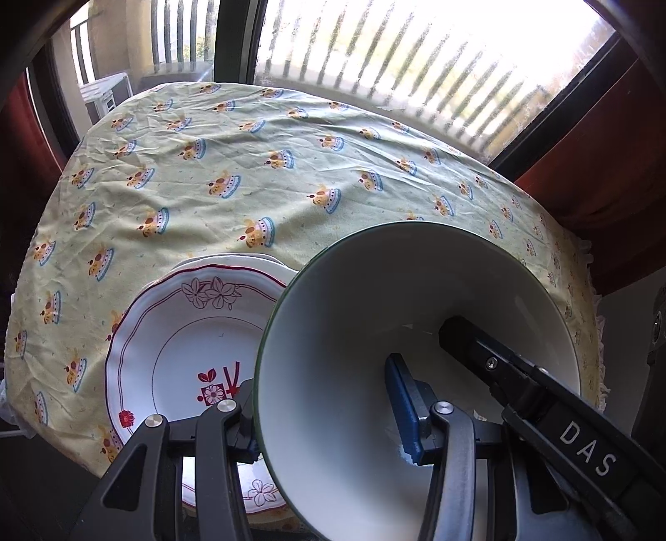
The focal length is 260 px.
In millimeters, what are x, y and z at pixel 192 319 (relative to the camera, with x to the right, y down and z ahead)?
(-106, 21, 168)

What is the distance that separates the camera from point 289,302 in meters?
0.083

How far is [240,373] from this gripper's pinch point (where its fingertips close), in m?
0.086

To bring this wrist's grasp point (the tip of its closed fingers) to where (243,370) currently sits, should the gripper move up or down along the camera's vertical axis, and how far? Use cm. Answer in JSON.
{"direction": "down", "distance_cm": 2.4}

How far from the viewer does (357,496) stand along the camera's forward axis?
75 mm

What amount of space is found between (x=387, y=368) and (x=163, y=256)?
220mm

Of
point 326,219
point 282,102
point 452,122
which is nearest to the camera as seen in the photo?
point 326,219

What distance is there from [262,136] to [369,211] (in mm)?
175

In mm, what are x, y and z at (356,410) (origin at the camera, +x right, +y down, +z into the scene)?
(9, 55, 108)

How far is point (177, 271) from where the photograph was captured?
0.156m

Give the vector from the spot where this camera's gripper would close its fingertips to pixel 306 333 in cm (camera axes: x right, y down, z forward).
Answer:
(-1.0, -1.9, -3.8)

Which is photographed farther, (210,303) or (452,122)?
(452,122)

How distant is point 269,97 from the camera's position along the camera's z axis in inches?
12.66

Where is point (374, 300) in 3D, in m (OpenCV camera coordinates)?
(0.017, 0.004, 0.112)

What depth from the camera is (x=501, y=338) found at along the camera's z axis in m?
0.111

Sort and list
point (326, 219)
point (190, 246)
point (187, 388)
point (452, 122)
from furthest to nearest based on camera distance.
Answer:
point (452, 122) → point (326, 219) → point (190, 246) → point (187, 388)

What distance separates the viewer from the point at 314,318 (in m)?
0.094

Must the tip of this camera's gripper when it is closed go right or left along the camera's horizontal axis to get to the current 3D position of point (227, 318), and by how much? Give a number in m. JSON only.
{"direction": "left", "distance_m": 0.080}

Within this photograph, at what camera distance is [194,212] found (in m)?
0.227

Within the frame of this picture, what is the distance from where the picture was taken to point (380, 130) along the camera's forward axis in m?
0.359

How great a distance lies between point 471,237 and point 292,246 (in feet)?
0.581

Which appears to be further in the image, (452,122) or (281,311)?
(452,122)

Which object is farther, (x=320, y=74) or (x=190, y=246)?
(x=320, y=74)

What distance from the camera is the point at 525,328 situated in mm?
99

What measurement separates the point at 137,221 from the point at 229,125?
183 millimetres

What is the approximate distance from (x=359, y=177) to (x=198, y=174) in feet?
0.645

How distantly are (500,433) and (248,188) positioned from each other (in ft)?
0.959
